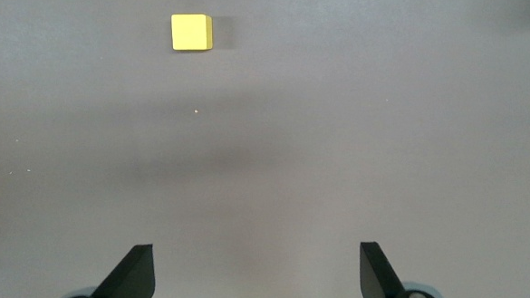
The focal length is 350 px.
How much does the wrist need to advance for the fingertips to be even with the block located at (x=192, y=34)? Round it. 35 centimetres.
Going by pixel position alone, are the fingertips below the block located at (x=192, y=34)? Yep.
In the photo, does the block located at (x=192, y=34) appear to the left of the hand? Yep.
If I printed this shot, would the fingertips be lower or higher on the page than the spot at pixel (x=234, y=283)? Higher.
